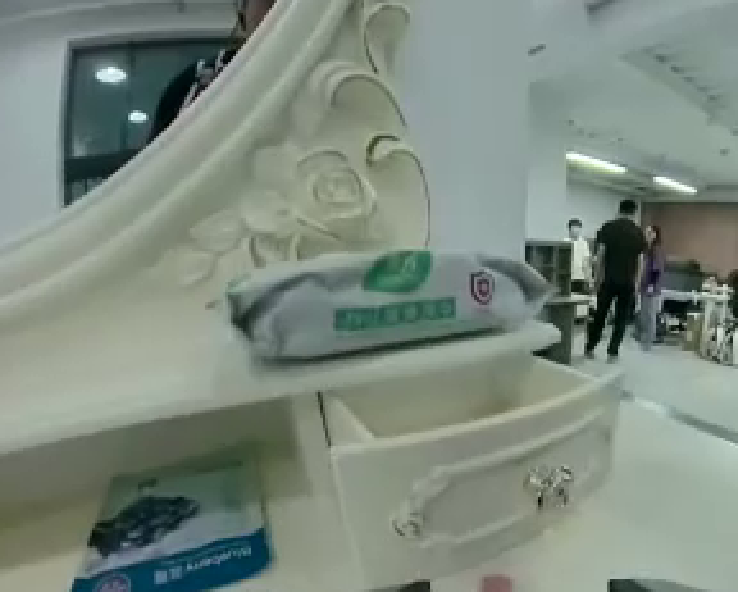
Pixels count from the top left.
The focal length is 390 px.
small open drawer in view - Yes
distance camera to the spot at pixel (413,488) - 15 cm
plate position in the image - Not in frame
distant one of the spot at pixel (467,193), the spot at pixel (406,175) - The spot at pixel (467,193)
